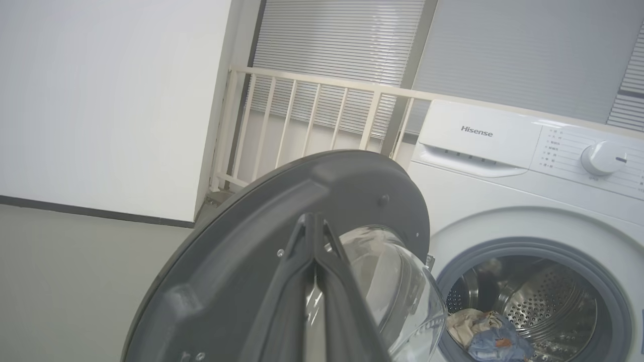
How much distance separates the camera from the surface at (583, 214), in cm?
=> 36 cm, roughly.
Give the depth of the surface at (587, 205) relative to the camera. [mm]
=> The surface at (587, 205) sits about 354 mm away.
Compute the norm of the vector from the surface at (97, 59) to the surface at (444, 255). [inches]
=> 62 in or so.
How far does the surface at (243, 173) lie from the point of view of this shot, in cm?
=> Roughly 153 cm from the viewpoint.
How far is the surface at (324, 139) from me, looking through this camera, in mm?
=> About 1296 mm from the camera.
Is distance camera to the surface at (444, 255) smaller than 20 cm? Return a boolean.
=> False
